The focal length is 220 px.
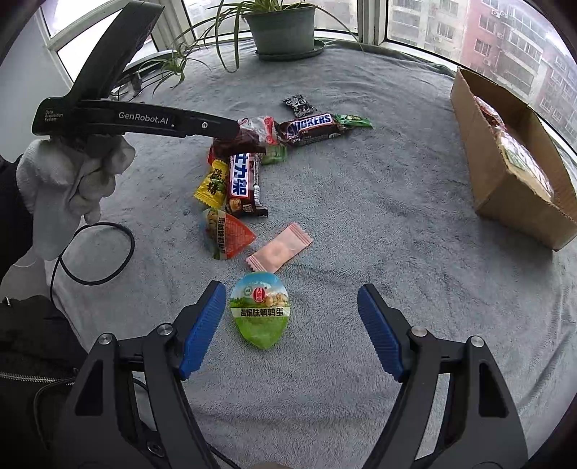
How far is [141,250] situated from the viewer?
0.620 ft

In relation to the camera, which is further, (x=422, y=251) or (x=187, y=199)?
(x=187, y=199)

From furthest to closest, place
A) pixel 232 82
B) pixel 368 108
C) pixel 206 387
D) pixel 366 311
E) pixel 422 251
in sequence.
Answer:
pixel 232 82, pixel 368 108, pixel 422 251, pixel 206 387, pixel 366 311

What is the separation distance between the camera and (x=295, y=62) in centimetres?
34.4

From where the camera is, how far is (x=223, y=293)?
0.361 ft

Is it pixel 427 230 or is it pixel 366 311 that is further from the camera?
pixel 427 230

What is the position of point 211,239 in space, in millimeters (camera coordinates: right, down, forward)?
(-62, 9, 170)

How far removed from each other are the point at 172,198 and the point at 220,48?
59.5 cm

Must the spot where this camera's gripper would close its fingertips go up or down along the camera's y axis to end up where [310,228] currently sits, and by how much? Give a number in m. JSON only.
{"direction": "up", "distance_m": 0.036}

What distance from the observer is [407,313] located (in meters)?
0.134

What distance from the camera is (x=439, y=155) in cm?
19.9

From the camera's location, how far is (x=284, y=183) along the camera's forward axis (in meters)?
0.203

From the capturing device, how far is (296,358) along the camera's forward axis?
0.435 ft

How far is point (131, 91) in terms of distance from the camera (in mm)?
452

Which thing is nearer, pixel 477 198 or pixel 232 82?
pixel 477 198

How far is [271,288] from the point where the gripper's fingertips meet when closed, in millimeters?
17

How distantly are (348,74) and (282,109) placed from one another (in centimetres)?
15.4

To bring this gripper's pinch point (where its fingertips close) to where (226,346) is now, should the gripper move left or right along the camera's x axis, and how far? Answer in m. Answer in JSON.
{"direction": "left", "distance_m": 0.047}

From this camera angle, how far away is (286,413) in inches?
4.43

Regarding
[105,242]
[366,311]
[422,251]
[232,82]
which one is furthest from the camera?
[232,82]

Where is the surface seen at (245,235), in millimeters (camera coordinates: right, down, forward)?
(-34, 6, 168)

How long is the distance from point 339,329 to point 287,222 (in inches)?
3.67

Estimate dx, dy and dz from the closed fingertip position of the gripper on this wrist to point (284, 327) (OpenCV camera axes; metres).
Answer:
(-0.004, 0.028, 0.005)

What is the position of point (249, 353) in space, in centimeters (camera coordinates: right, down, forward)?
(-2.9, 8.9, 13.7)

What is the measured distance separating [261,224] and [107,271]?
18.7cm

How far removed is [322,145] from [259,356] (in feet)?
0.666

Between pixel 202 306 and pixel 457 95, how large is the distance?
0.391 metres
